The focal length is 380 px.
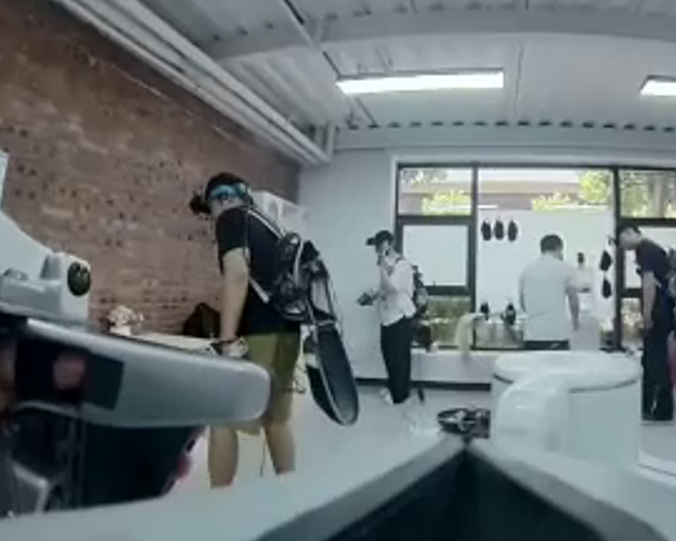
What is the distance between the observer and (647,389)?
2205mm

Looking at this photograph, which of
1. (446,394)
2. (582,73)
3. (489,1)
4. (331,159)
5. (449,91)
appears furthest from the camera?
(331,159)

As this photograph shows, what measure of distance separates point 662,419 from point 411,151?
369.4 centimetres

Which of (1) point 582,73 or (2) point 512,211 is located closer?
(1) point 582,73

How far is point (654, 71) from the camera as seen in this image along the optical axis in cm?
201.6

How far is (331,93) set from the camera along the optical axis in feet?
11.459

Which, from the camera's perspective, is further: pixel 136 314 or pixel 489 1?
pixel 136 314

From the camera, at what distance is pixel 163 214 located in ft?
9.457

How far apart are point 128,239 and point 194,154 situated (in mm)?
880

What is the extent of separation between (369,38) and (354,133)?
6.667ft

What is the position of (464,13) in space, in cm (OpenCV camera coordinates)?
(68.8, -163.3, 201.7)

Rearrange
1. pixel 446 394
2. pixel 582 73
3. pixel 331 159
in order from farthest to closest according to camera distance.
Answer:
1. pixel 331 159
2. pixel 446 394
3. pixel 582 73

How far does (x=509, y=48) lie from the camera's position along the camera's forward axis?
91.74 inches

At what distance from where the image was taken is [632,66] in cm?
206.3

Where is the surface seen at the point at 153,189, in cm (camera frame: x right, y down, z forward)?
(-134.3, -56.4, 278.2)

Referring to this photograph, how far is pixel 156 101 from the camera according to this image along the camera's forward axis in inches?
105.89

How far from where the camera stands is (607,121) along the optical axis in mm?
2997

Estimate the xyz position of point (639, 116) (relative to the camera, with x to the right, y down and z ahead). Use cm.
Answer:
(283.1, -156.8, 272.7)

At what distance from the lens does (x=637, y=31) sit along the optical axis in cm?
157.2

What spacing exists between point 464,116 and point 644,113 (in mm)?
1858

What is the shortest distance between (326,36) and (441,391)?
343.7cm

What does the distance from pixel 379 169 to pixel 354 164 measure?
12.28 inches

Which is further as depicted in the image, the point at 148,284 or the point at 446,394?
the point at 446,394
